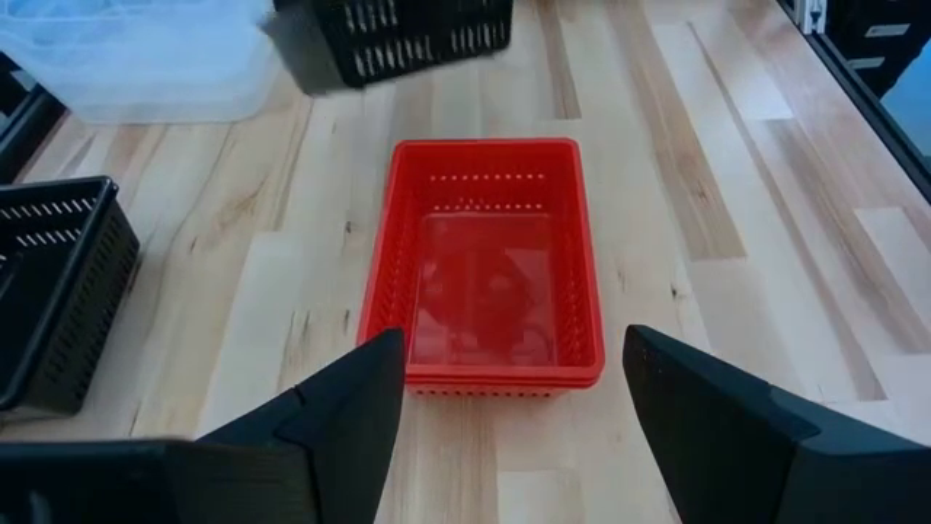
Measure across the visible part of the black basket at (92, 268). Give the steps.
True size ~ 15.0 cm
Opposite edges: (69, 181), (69, 414)
Size in pixels = 414 - 181 = 233 px
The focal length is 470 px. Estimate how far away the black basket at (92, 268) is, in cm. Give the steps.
Distance from the camera = focal length * true size / size in pixels = 470 * 15.0 / 233 = 30.3 cm
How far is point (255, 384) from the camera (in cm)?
29.0
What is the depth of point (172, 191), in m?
0.387
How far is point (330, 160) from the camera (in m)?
0.398
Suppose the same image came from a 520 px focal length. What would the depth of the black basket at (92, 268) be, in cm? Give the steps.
Distance from the camera = focal length * true size / size in pixels = 520 * 15.0 / 233 = 33.5 cm
